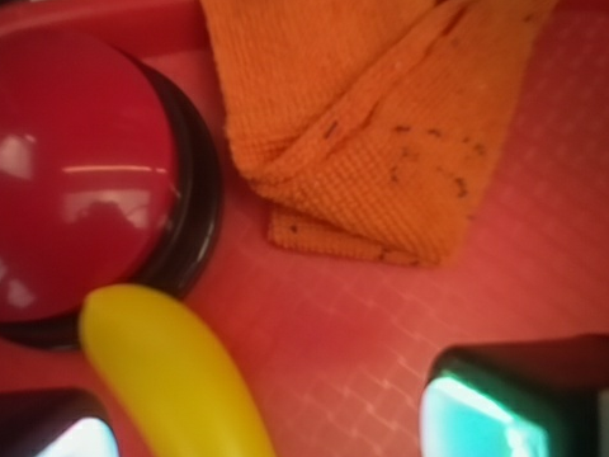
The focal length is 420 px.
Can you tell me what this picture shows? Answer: A red dome-shaped button with a black base, a smooth yellow banana-like object and a stained orange cloth lie on a red textured surface, with dark gripper tips at the bottom corners.
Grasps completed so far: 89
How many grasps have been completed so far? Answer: So far, 89 grasps have been completed.
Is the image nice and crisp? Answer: No, it looks somewhat soft and blurry, with a few bright reflections.
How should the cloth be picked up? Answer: Pinch a fold and lift gently.
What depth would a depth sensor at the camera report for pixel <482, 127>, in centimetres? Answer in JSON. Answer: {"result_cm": 11.5}
